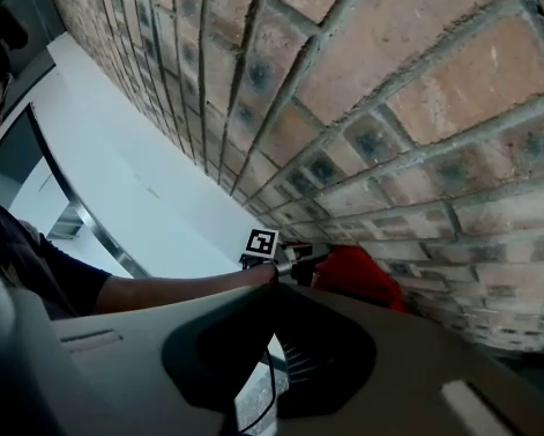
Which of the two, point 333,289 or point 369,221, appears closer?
point 369,221

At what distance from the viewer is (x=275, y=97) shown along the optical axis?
0.520 ft

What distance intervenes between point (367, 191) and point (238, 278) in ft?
0.868

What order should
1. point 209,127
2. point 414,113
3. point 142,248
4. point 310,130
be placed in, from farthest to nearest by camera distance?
point 142,248 > point 209,127 > point 310,130 > point 414,113

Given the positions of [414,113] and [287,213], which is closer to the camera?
[414,113]

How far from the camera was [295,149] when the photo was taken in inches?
8.23

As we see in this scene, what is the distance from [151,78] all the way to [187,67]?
0.190 meters

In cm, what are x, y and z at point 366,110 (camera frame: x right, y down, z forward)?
(7.6, -8.5, 11.4)

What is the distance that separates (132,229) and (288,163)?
80.5 centimetres

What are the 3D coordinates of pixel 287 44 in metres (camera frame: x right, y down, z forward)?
(0.012, -0.140, 0.103)

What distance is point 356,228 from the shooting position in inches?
10.50

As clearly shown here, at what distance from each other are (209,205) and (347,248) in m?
0.516

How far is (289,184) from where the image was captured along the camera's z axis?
29.1cm

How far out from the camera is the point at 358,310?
0.233ft

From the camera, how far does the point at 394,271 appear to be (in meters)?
0.297

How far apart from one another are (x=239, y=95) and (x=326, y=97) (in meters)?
0.117

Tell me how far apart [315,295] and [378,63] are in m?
0.153

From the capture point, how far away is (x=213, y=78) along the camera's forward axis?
7.21 inches

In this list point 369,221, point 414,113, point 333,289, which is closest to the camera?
point 414,113

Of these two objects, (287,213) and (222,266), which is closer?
(287,213)

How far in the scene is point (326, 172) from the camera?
0.208 meters

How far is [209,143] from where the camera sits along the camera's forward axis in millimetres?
369

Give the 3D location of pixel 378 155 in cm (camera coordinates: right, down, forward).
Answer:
(9.9, -5.7, 14.1)
